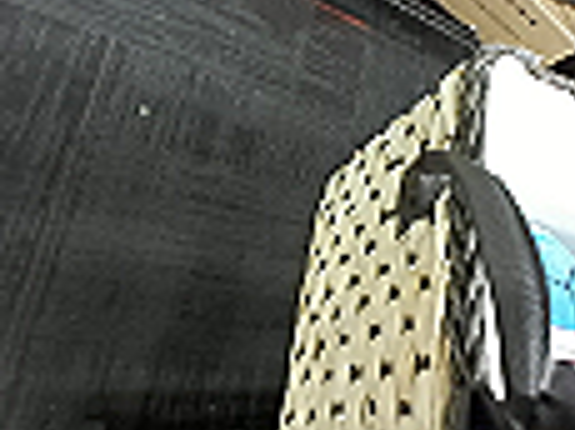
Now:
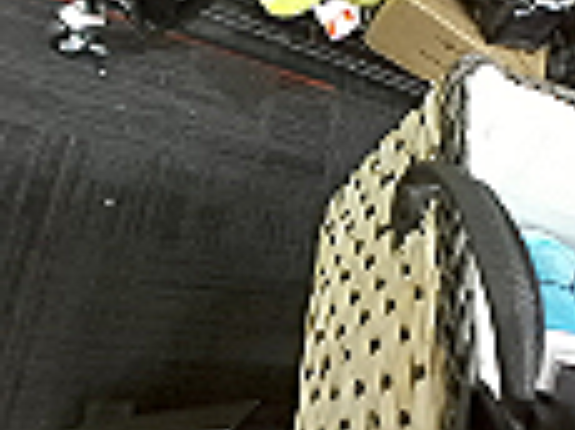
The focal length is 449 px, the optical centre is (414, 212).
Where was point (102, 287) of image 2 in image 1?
[135, 193]
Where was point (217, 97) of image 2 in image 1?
[255, 20]
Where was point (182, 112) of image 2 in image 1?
[219, 30]
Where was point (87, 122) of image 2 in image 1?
[126, 27]
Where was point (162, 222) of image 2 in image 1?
[195, 137]
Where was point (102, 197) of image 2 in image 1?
[138, 104]
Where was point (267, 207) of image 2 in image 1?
[298, 135]
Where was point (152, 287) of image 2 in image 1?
[182, 200]
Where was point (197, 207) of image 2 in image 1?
[231, 126]
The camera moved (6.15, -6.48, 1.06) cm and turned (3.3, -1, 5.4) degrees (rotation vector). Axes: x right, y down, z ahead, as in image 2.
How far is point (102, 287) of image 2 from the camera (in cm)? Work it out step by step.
Same point in image 1: (135, 193)
Lens distortion: small
Without the rotation = (135, 193) rotated by (-3.3, 1, -5.4) degrees = (146, 245)
Shift in x = 146 − 102 = 44 px
Pixels from centre = 146 − 414 = -268 px
Depth = (focal length × move right − pixels from centre × move ahead) ÷ shift = (449 × 6.15 − (-268) × 1.06) ÷ 44 = (2761.35 − (-284.08)) ÷ 44 = 3045.43 ÷ 44 = 69.2 cm
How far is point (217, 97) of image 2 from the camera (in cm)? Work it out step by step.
Same point in image 1: (255, 20)
Lens distortion: small
Without the rotation = (255, 20) rotated by (-3.3, 1, -5.4) degrees = (251, 66)
Shift in x = 251 − 217 = 34 px
Pixels from centre = 251 − 414 = -163 px
Depth = (focal length × move right − pixels from centre × move ahead) ÷ shift = (449 × 6.15 − (-163) × 1.06) ÷ 34 = (2761.35 − (-172.78)) ÷ 34 = 2934.13 ÷ 34 = 86.3 cm
